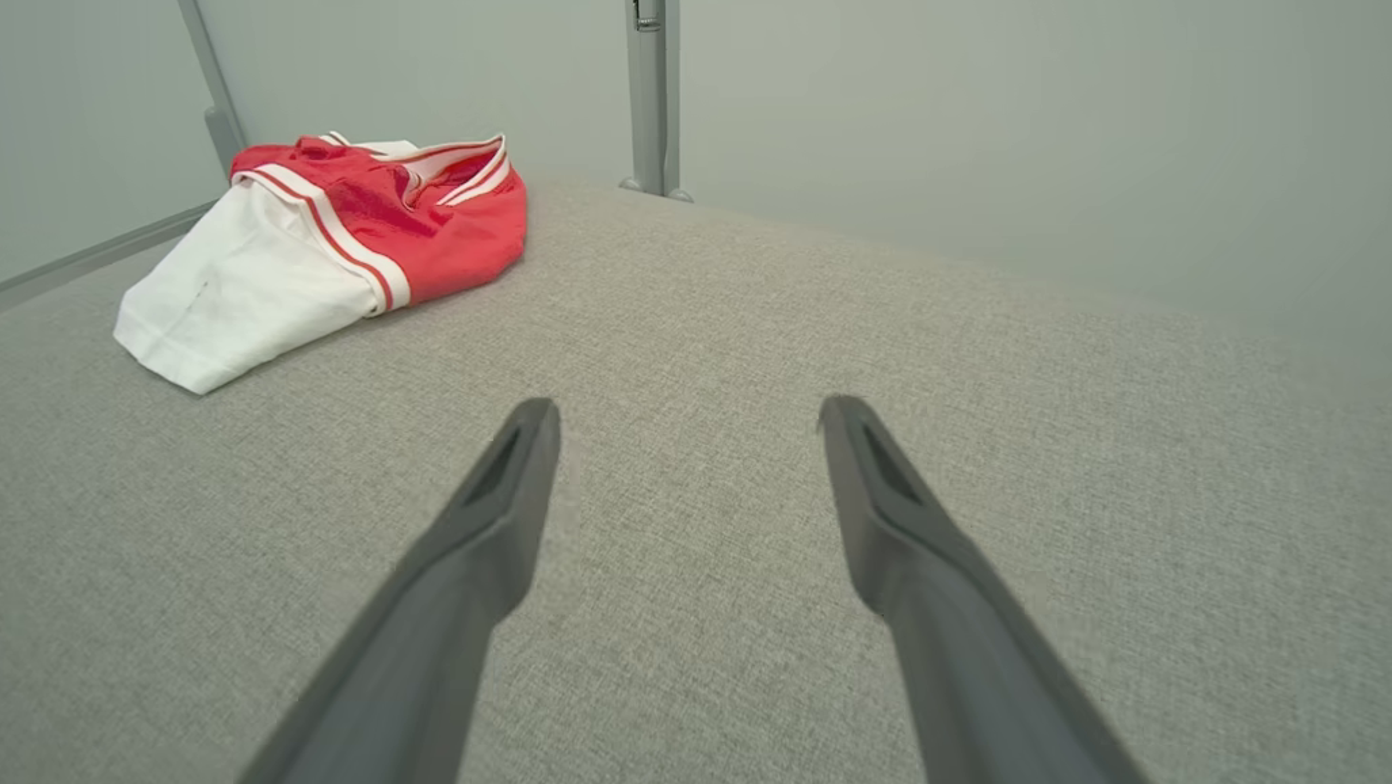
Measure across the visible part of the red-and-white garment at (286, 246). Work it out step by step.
Real span ≈ 24.8 cm
Opposite edges: (120, 312), (509, 160)
Span in pixels = √((509 − 120)² + (312 − 160)²) = 418 px
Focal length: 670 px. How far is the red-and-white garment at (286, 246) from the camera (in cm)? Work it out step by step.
Distance from the camera = focal length × real span / span in pixels = 670 × 24.8 / 418 = 39.8 cm
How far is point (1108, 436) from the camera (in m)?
0.26
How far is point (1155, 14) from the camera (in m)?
0.50
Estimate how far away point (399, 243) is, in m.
0.36
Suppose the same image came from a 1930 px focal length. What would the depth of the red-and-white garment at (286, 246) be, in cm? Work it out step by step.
Distance from the camera = focal length × real span / span in pixels = 1930 × 24.8 / 418 = 114.5 cm
